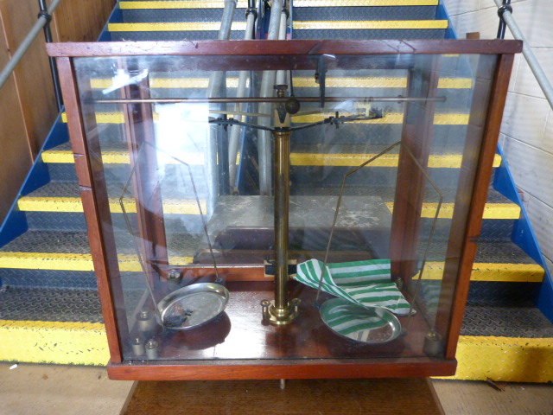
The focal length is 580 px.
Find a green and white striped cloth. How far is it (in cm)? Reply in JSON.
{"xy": [357, 283], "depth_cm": 68.3}
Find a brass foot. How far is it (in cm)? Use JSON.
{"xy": [280, 312], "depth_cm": 62.8}
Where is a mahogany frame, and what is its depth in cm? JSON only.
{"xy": [282, 60], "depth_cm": 50.2}
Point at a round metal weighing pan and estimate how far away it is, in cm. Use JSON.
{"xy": [359, 322], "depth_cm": 62.3}
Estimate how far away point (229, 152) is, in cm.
70.9
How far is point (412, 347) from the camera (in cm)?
58.7
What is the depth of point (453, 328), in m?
0.57
